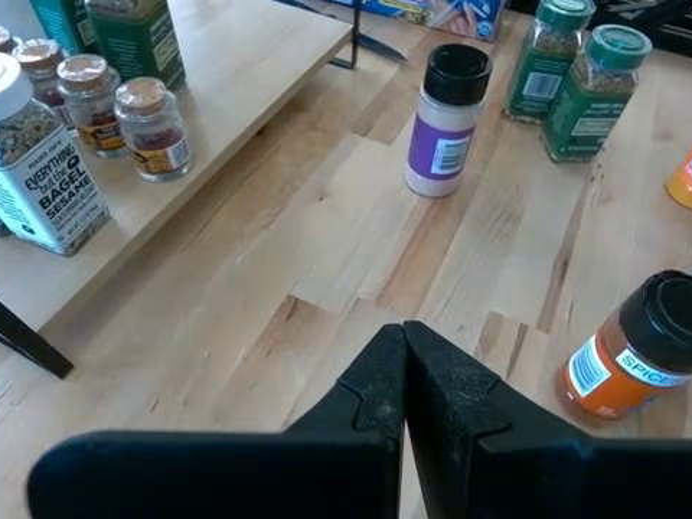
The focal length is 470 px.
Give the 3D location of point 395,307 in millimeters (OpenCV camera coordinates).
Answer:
(35, 34, 329)

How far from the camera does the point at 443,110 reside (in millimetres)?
329

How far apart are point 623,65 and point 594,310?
188mm

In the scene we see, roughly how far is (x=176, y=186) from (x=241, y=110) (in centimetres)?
9.5

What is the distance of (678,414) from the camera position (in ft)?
0.948

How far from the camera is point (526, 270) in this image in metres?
0.352

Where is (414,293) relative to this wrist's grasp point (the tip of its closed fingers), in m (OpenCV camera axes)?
(0.038, 0.004, 0.227)

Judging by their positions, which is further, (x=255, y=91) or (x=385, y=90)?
(x=385, y=90)

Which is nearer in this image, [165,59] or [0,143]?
[0,143]

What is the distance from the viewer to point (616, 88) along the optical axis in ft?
1.197

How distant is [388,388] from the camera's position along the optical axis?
0.071 m

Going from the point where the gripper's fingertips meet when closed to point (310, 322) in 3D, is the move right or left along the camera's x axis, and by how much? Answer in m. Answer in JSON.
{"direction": "left", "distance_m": 0.036}

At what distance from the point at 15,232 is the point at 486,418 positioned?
0.314m

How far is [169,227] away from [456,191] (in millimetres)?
237

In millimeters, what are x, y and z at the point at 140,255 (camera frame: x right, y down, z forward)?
(-152, -3, 346)

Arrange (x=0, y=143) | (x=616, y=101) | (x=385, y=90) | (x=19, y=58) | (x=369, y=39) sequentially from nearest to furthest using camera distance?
(x=0, y=143), (x=19, y=58), (x=616, y=101), (x=385, y=90), (x=369, y=39)

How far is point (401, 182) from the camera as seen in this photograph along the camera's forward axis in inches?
15.92

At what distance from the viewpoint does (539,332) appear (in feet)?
1.053

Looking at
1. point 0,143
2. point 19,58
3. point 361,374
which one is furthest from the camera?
point 19,58

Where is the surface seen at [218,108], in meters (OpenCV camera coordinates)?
(-0.104, -0.123, 0.382)

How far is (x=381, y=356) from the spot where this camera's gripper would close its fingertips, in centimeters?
2.6

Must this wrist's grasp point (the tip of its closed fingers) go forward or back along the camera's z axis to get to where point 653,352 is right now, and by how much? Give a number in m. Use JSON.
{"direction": "forward", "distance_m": 0.105}

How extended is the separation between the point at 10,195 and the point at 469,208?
313mm

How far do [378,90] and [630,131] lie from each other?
259 millimetres

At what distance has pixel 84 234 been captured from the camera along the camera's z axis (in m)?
0.291

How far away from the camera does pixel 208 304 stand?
324mm
